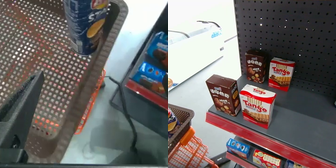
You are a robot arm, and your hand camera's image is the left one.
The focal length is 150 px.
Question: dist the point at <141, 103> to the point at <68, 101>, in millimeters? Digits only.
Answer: 873

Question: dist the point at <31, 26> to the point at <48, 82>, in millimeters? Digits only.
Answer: 156

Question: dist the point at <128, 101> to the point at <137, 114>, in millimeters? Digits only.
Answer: 111

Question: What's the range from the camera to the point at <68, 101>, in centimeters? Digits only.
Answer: 33.1

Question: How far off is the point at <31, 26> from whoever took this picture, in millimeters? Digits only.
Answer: 384

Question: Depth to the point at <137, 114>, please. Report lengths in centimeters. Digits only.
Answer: 105.7

